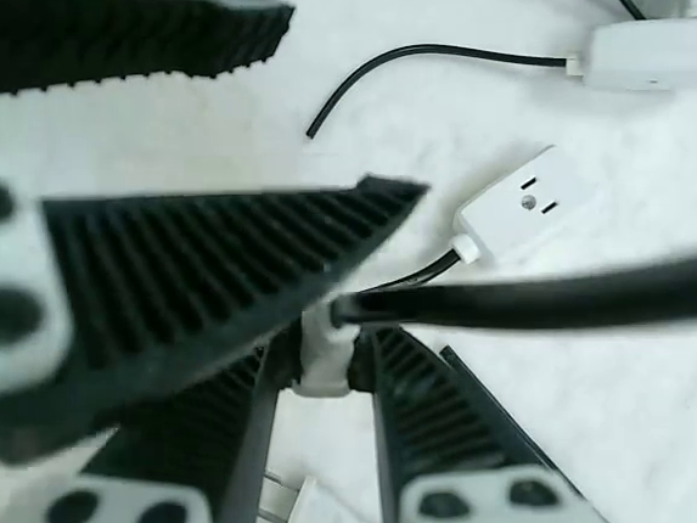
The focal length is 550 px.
The front-to-back separation from pixel column 124, row 479 back to the socket at column 522, row 206 is 14 centimetres.
The front-to-back separation from the small white plug at column 322, row 366 back to pixel column 403, row 168 is 13 centimetres.
The front-to-back separation from pixel column 152, row 34 back to pixel column 263, row 400 is 4 centimetres.
The front-to-back separation from pixel column 522, row 341 back to pixel column 41, row 131 is 5 centimetres.
